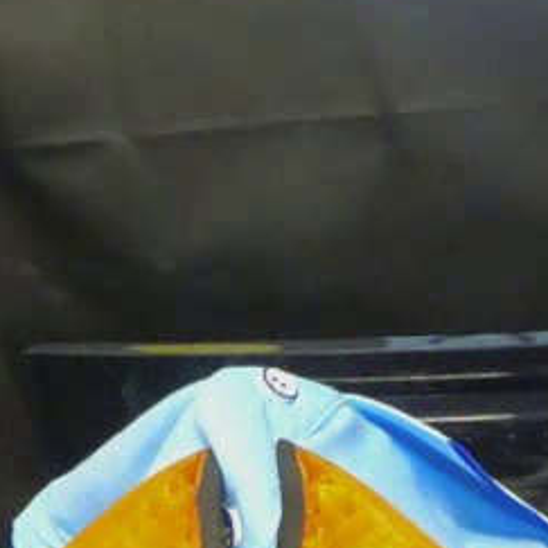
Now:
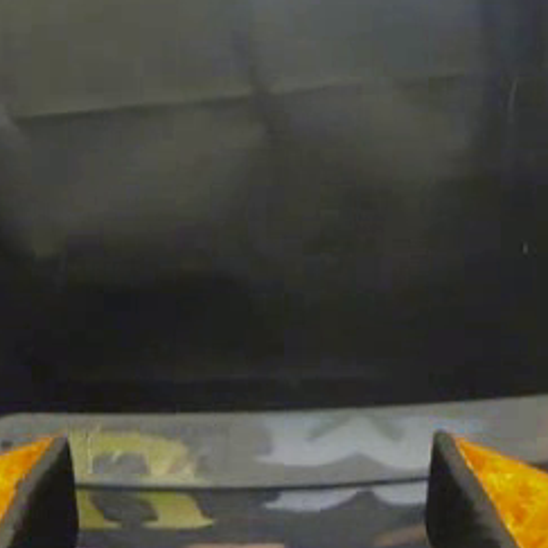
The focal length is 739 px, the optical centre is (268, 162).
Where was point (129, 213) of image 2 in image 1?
[256, 230]
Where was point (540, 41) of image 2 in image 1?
out of view
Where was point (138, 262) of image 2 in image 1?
[265, 276]
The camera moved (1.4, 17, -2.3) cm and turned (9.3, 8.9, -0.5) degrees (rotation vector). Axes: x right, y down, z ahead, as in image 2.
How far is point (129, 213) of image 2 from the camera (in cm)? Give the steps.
Match in image 1: (256, 230)
Lens distortion: too large to triangulate
Depth by eye ≈ 89.0 cm
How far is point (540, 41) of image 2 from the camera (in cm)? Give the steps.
Match in image 1: out of view, so can't triangulate
Depth by eye ≈ 87.2 cm
